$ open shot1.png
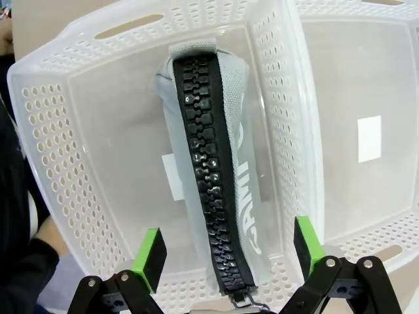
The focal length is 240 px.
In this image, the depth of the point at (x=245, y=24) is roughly 0.19m.
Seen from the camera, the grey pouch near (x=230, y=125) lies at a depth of 0.13m.
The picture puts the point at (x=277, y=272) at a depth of 0.25m.
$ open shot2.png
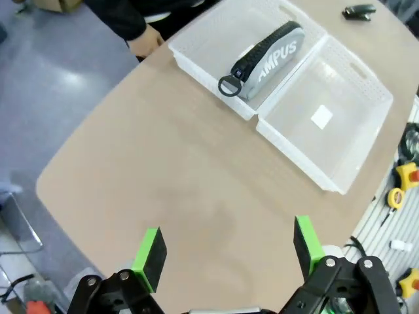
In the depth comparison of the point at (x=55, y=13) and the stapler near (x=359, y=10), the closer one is the stapler near (x=359, y=10).
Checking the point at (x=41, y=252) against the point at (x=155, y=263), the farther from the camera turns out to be the point at (x=41, y=252).
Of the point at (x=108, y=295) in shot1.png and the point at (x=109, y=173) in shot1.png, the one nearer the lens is the point at (x=108, y=295) in shot1.png.
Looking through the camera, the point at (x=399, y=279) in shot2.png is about 0.55m away.
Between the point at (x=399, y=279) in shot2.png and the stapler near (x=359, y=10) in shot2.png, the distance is 0.87m.
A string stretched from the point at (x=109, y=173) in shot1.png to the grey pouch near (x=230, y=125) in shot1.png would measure 0.16m.
